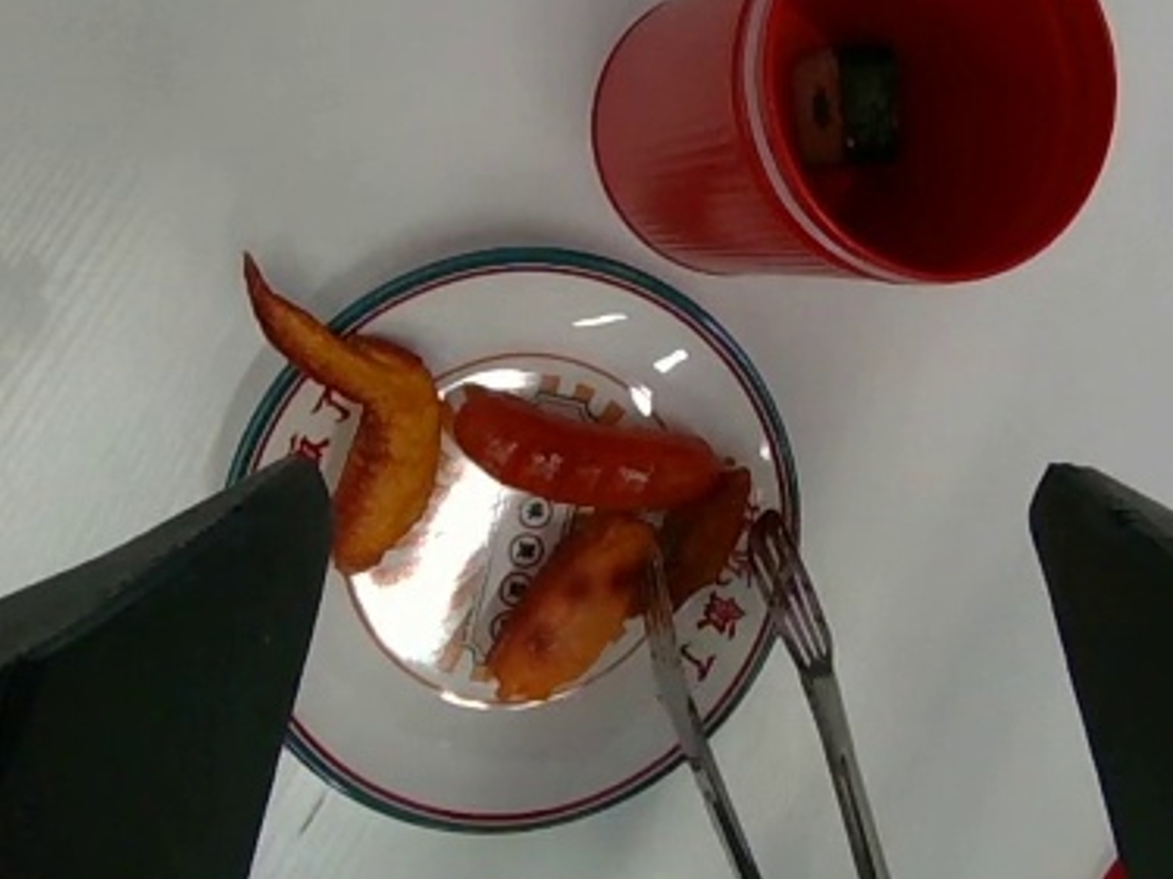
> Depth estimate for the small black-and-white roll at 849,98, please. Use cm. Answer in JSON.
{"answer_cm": 42.0}
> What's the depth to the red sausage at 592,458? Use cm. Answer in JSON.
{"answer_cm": 41.4}
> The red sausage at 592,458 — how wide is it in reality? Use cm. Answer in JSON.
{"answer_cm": 3.0}
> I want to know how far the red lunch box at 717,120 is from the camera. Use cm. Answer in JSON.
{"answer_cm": 32.6}
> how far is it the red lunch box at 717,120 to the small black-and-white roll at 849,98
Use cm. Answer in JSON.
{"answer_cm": 10.7}
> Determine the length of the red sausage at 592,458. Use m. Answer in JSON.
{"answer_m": 0.093}
